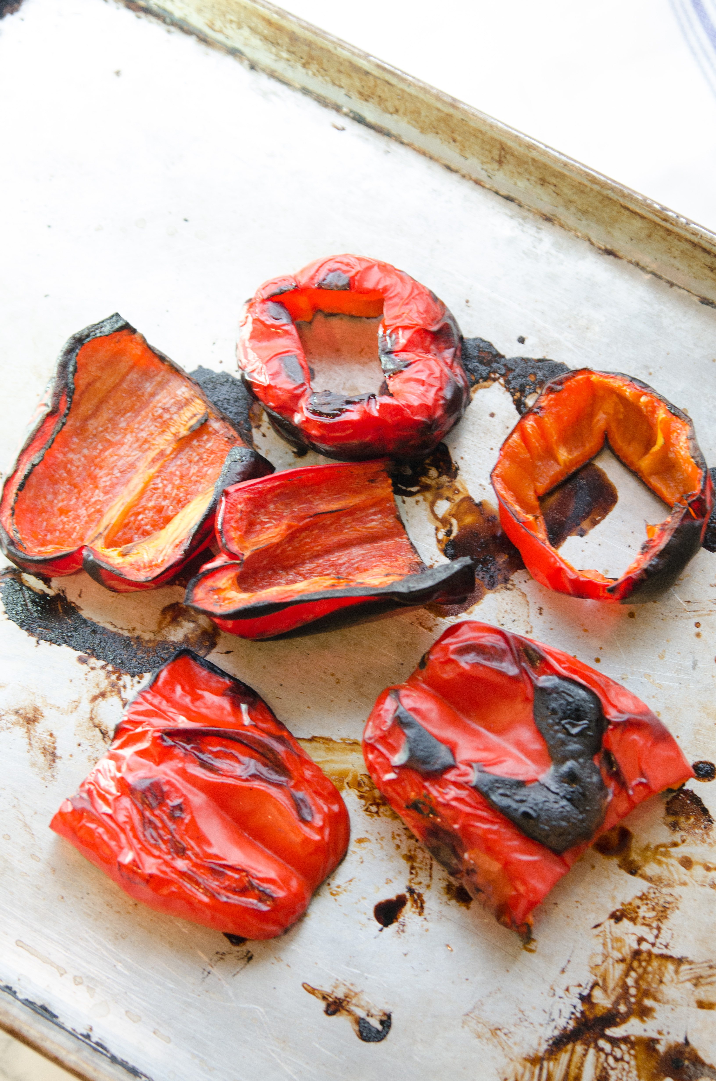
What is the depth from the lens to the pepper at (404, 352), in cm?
76.2
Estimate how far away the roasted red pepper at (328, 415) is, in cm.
76.2
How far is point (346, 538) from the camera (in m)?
0.716
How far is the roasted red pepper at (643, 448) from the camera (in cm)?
74.1
